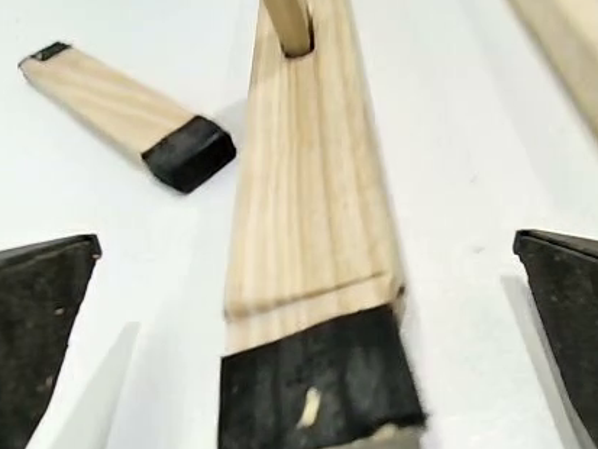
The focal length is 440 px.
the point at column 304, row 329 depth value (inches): 3.6
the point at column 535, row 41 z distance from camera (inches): 6.2
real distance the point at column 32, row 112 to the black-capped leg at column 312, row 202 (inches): 6.6
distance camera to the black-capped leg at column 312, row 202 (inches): 4.6
